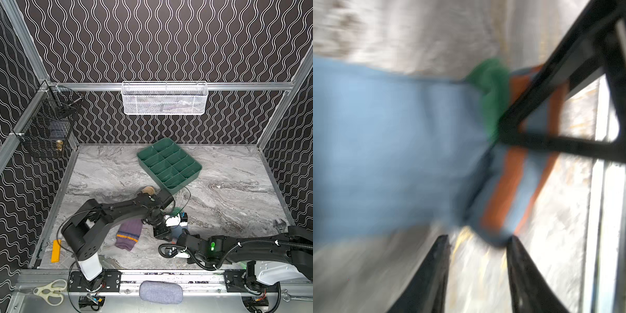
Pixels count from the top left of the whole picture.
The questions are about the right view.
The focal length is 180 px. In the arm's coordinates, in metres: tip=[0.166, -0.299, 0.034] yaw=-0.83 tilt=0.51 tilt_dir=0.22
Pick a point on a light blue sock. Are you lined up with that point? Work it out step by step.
Light blue sock: at (383, 141)
Spot straight below the gripper: (468, 230)
Gap right in the image ≈ -0.051 m
Gap up in the image ≈ 0.054 m
Image right, in the arm's axes = (cos(yaw), sin(yaw)) = (cos(-0.83), sin(-0.83)) = (0.675, -0.738)
Image up, in the arm's axes = (-sin(yaw), cos(yaw)) = (0.738, 0.675)
Move = gap right × image right + gap up × image up = -0.051 × (0.675, -0.738) + 0.054 × (0.738, 0.675) = (0.005, 0.074) m
Target = tip + move = (0.166, -0.299) + (0.005, 0.074) = (0.171, -0.225) m
Length of the move = √(0.005² + 0.074²) = 0.074 m
Lined up (within 0.02 m)? 0.074 ≥ 0.02, so no
